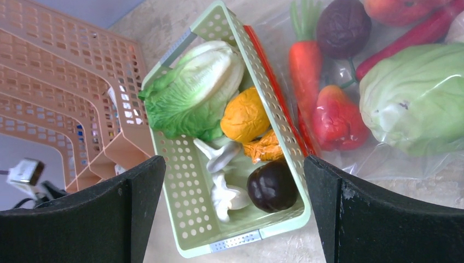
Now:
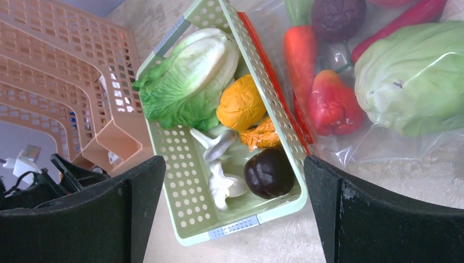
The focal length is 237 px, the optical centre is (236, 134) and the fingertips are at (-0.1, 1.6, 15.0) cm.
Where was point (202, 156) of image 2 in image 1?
[205, 167]
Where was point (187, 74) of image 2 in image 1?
[193, 85]
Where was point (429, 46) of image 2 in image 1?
[434, 68]
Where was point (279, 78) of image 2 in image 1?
[283, 91]
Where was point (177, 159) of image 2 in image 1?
[179, 169]
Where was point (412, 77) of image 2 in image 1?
[417, 98]
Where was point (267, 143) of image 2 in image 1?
[271, 156]
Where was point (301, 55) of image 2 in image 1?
[306, 70]
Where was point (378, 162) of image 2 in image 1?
[383, 179]
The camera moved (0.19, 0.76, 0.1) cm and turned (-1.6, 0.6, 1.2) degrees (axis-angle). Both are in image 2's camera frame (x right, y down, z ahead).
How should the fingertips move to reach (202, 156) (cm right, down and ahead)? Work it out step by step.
Match in image 1: (205, 167)
Lens distortion: small
Without the rotation = (205, 167) rotated by (1.6, -0.6, -1.2) degrees = (203, 161)
Parallax in y = 161 - 156 = 5 px, too small to triangulate
Estimated depth: about 40.9 cm
Right of the camera = (x - centre x) * depth / focal length = (202 - 236) * 40.9 / 237 = -5.9 cm
Down from the camera = (y - centre y) * depth / focal length = (156 - 134) * 40.9 / 237 = 3.8 cm
Offset = (right, down, depth) - fingertips = (-5.9, 3.8, 40.9) - (-0.1, 1.6, 15.0) = (-5.8, 2.2, 25.9) cm
Between the fingers? no
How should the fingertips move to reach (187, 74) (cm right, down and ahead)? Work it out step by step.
Match in image 1: (193, 85)
Lens distortion: small
Without the rotation = (193, 85) rotated by (1.6, -0.6, -1.2) degrees = (189, 79)
Parallax in y = 79 - 74 = 5 px, too small to triangulate
Estimated depth: about 32.2 cm
Right of the camera = (x - centre x) * depth / focal length = (187 - 236) * 32.2 / 237 = -6.7 cm
Down from the camera = (y - centre y) * depth / focal length = (74 - 134) * 32.2 / 237 = -8.2 cm
Offset = (right, down, depth) - fingertips = (-6.7, -8.2, 32.2) - (-0.1, 1.6, 15.0) = (-6.6, -9.8, 17.2) cm
Between the fingers? no
